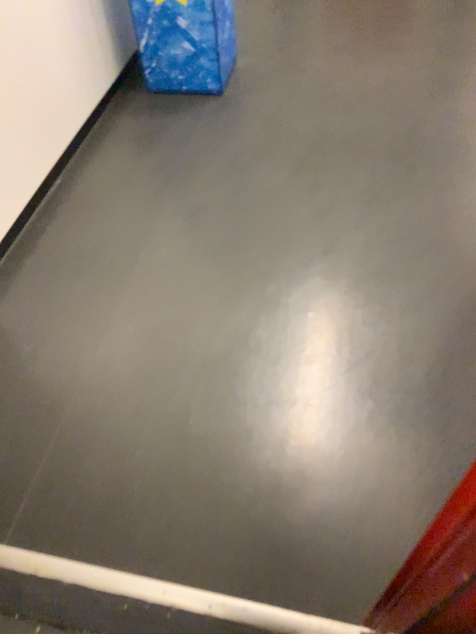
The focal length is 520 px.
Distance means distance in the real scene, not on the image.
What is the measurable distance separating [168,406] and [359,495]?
526mm

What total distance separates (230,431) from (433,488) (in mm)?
497

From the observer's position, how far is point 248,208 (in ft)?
6.19

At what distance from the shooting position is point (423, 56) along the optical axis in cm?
252

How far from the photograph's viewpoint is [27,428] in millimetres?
1369

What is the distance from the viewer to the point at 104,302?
1635mm

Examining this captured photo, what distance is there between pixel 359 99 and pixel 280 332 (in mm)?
1356

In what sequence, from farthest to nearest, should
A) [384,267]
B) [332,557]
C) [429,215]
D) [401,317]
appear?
[429,215] → [384,267] → [401,317] → [332,557]

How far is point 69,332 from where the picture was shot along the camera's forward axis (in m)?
1.57

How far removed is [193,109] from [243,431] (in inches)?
63.6

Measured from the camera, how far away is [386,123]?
7.16 feet

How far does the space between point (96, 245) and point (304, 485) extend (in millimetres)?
1085

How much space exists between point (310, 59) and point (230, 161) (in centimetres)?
90

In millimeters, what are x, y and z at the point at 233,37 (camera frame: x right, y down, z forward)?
(-19, -1336, 2541)

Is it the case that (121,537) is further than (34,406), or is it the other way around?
(34,406)

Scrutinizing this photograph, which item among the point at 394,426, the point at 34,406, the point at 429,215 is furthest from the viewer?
the point at 429,215

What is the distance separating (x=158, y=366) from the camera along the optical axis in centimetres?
147

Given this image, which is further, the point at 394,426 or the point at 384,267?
the point at 384,267

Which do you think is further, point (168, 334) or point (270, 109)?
point (270, 109)

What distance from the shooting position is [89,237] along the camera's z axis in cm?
184

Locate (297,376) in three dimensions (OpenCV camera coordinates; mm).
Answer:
(165, 180, 1415)

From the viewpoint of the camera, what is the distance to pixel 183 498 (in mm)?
1221

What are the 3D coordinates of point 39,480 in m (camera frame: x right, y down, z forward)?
(-0.48, 0.42, 1.27)
